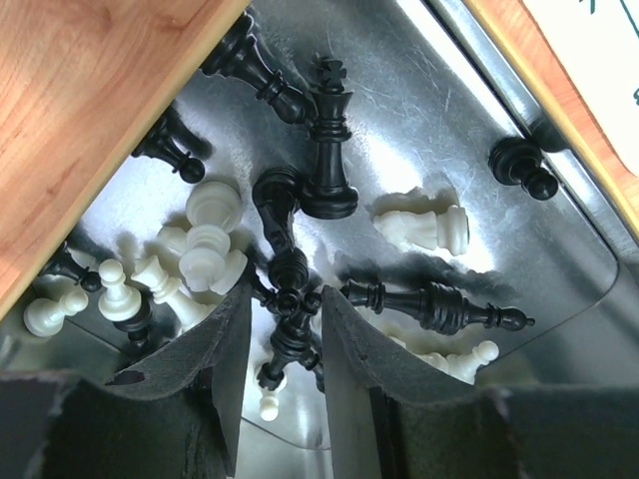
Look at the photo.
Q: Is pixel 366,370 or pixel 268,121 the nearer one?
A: pixel 366,370
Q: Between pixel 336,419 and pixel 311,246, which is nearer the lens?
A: pixel 336,419
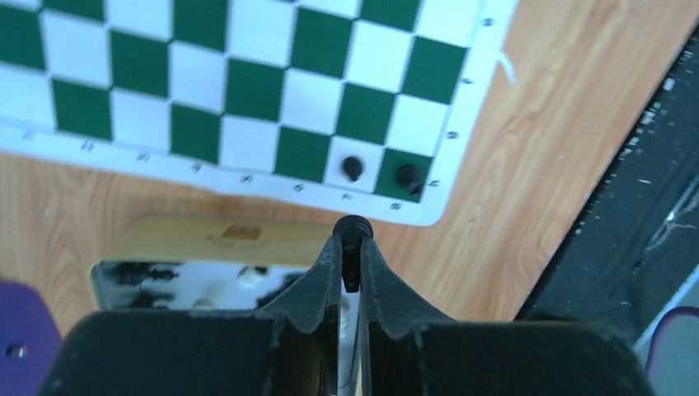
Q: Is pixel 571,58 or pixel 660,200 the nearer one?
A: pixel 571,58
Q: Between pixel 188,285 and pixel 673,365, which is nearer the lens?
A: pixel 188,285
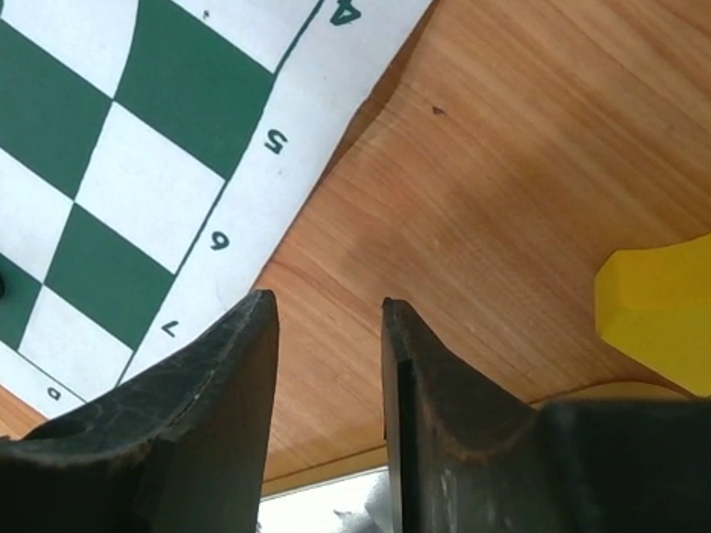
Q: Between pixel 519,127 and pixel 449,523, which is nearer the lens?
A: pixel 449,523
